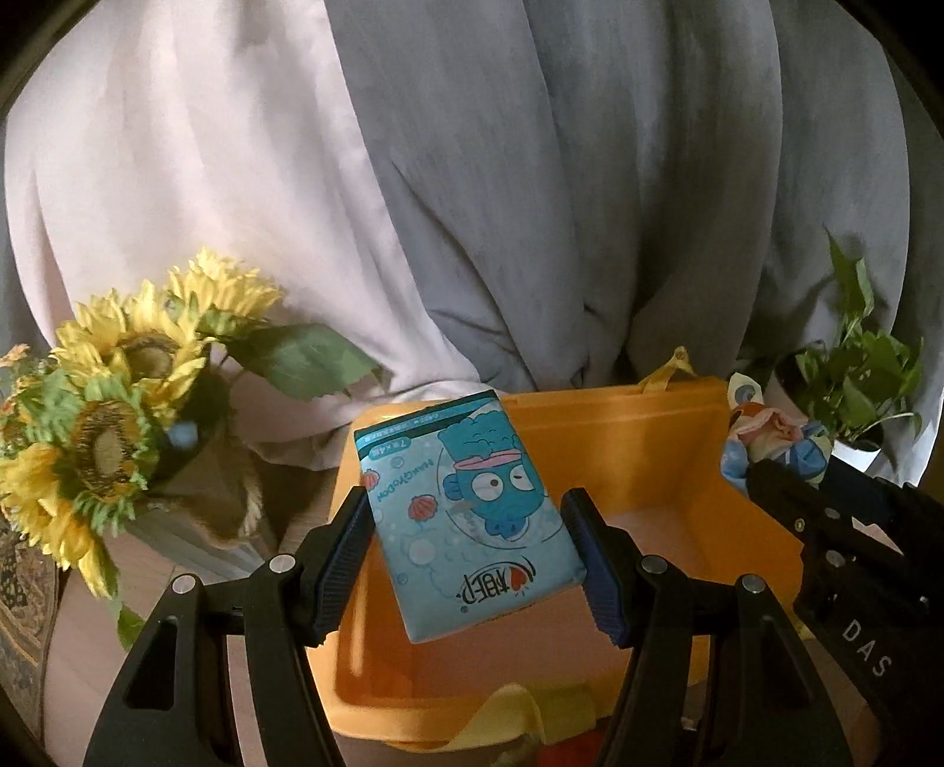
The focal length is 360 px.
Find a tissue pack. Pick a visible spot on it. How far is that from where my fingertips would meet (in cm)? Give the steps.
Where the fingertips would meet: pixel (466, 495), depth ≈ 13.1 cm
Tissue pack: pixel (477, 541), depth ≈ 8.7 cm
Ahead = object depth - fingertip depth = 8.7 - 13.1 = -4.4 cm
Right of the fingertips ≈ 0.3 cm
Down from the fingertips ≈ 0.1 cm
Straight-line distance = √(ahead² + right² + down²) = √((-4.4)² + 0.3² + 0.1²) = 4.4 cm
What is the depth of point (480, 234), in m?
0.237
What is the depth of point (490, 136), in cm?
17.9
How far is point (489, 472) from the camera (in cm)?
9.8
